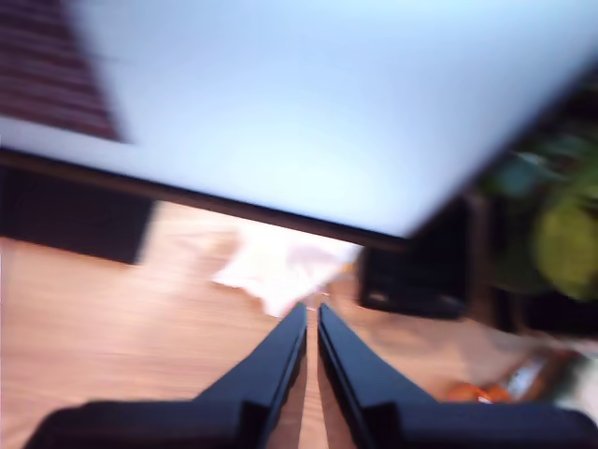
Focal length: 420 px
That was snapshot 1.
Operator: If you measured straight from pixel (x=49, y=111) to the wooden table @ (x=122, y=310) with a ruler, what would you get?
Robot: about 196 millimetres
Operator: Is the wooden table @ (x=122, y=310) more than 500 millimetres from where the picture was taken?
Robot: no
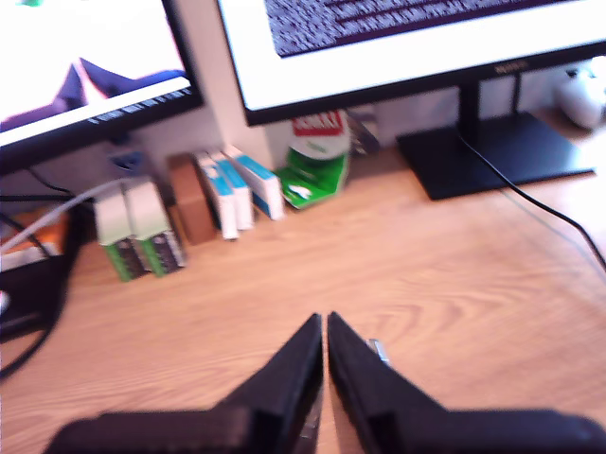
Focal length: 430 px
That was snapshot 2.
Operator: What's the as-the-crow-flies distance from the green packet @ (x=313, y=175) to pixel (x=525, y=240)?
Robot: about 269 millimetres
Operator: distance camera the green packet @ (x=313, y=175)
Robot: about 560 millimetres
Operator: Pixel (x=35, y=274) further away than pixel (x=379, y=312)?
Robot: yes
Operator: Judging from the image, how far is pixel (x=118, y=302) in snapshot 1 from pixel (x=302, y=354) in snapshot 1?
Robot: about 287 millimetres
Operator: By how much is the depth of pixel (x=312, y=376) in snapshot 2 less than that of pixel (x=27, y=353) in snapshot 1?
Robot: 228 millimetres
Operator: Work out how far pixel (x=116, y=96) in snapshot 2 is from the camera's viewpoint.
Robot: about 455 millimetres
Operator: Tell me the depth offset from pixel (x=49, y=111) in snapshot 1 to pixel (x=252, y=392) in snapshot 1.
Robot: about -117 millimetres
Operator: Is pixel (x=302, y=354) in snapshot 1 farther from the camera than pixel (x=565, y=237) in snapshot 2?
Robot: no
